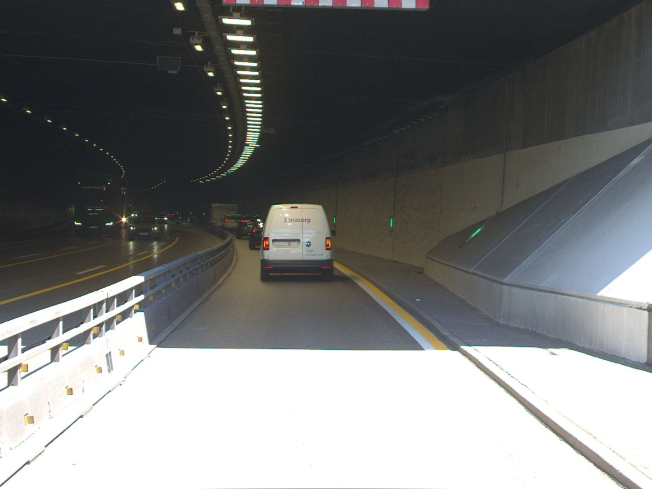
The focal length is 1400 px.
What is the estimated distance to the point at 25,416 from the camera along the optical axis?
8583 millimetres

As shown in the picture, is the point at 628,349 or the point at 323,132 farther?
the point at 323,132

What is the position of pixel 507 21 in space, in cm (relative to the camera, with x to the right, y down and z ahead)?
(312, -380, 2397)

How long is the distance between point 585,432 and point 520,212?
65.1ft

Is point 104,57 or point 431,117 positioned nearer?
point 104,57

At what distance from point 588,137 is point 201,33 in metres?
7.86

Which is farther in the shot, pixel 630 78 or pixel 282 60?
pixel 282 60

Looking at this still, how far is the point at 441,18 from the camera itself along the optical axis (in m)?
24.1

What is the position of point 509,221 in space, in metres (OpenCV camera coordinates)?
(3.85, -0.48, 29.29)

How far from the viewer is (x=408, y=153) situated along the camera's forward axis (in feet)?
164

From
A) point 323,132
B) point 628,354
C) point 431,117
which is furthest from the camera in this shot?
point 323,132

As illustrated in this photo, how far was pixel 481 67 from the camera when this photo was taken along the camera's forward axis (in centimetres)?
3052

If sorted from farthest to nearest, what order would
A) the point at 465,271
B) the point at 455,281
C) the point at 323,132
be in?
the point at 323,132 > the point at 455,281 > the point at 465,271

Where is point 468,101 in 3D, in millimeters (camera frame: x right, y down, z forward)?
(3863, -3845, 37847)

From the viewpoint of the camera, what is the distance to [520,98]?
31.0 meters

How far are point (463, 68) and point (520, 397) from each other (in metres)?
19.3

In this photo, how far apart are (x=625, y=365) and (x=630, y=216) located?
3.82m

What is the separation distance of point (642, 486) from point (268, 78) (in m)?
26.9

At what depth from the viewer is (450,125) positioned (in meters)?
41.0

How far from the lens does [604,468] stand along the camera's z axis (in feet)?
29.4

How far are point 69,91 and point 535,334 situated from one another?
29.0 m

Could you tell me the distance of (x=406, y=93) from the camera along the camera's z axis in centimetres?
3804

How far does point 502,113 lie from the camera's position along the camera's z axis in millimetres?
32956
